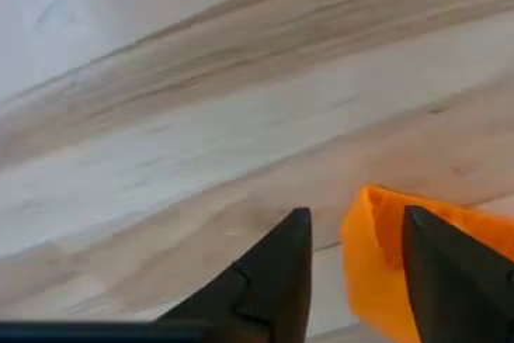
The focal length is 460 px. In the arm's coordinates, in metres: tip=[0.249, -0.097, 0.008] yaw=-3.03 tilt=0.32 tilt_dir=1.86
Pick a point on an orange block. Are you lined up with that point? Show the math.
Orange block: at (379, 287)
Spot straight below the gripper: (349, 163)
Offset right in the picture ≈ 0.006 m
Offset up in the picture ≈ -0.022 m
Picture right, in the arm's axes = (cos(yaw), sin(yaw)) = (cos(-3.03), sin(-3.03)) = (-0.994, -0.111)
Picture up, in the arm's axes = (-sin(yaw), cos(yaw)) = (0.111, -0.994)
Move = offset right * picture right + offset up * picture up = 0.006 * (-0.994, -0.111) + (-0.022) * (0.111, -0.994) = (-0.008, 0.021) m
New position = tip + move = (0.249, -0.097) + (-0.008, 0.021) = (0.241, -0.076) m
Distance to move = sqrt((-0.008)^2 + 0.021^2) = 0.022 m
Lined up (within 0.02 m)? 0.022 >= 0.02, so no
